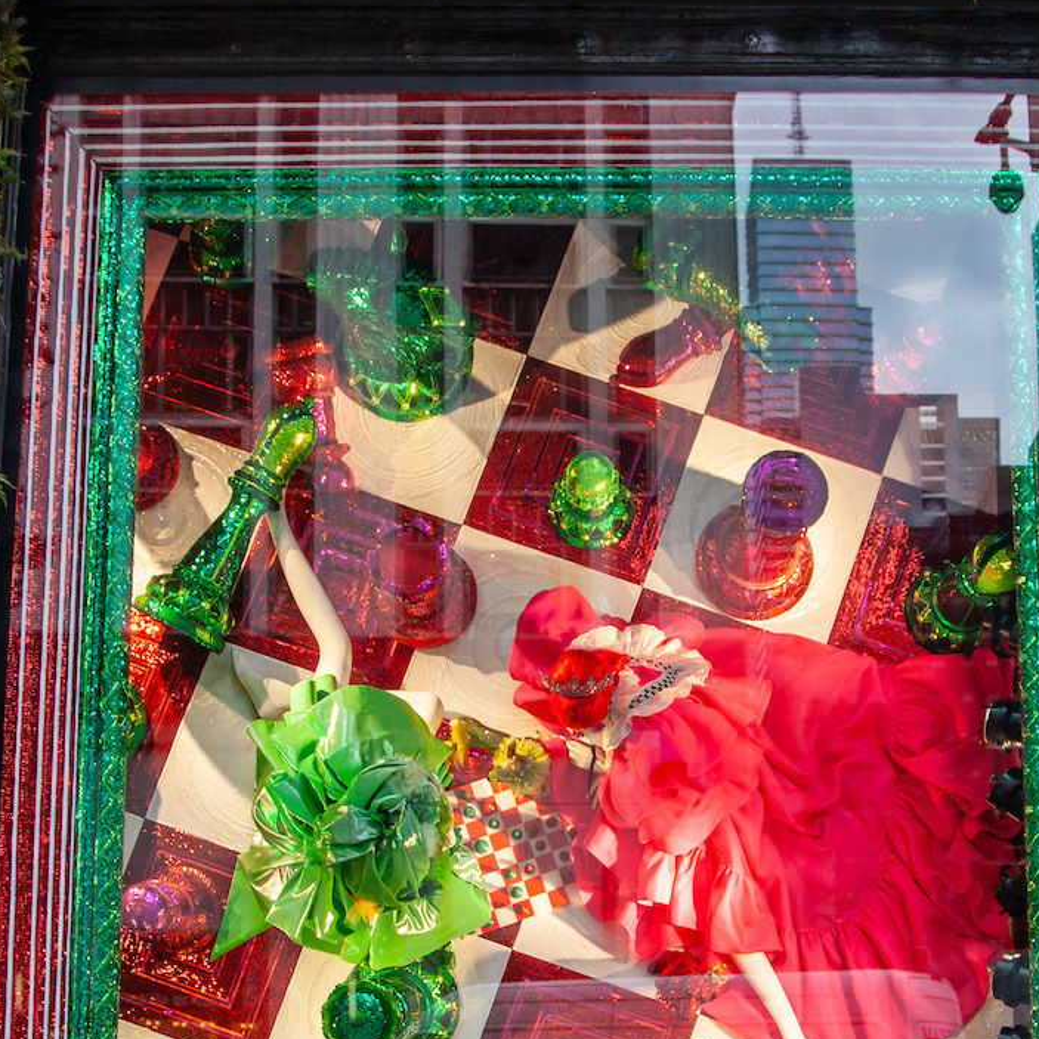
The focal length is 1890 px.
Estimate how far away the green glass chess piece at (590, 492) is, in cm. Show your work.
Endpoints: (589, 446), (589, 551)
Physical span ≈ 34.7 cm
Apparent span = 551 − 446 = 105 px
Distance from the camera = focal length × physical span ÷ apparent span = 1890 × 34.7 ÷ 105 = 624.6 cm
